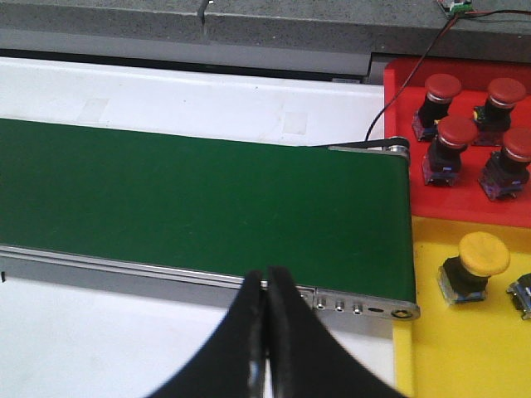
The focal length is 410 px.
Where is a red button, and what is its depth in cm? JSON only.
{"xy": [445, 86], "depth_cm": 44.3}
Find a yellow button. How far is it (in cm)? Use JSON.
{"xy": [485, 257], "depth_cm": 32.1}
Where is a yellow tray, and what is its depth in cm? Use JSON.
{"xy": [465, 350], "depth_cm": 35.2}
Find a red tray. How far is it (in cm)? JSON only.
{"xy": [465, 202], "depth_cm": 44.2}
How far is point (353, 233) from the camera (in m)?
0.35
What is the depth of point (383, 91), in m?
0.56
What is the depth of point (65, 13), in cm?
55.2
